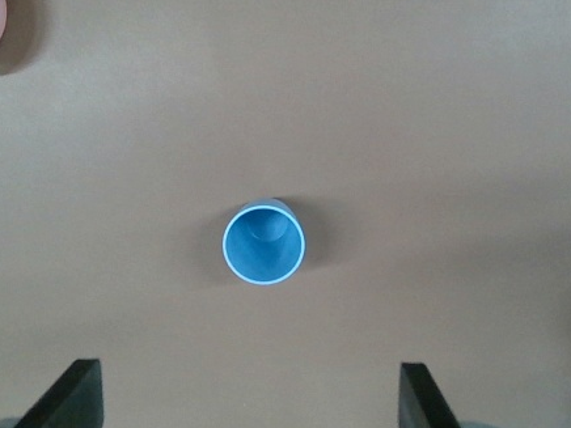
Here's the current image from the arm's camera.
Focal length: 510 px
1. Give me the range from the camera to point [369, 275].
roughly 0.601 meters
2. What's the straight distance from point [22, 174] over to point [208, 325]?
roughly 0.280 meters
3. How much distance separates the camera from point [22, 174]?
roughly 0.584 meters
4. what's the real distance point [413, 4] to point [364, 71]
roughly 0.087 meters
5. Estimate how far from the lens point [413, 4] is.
roughly 0.533 meters
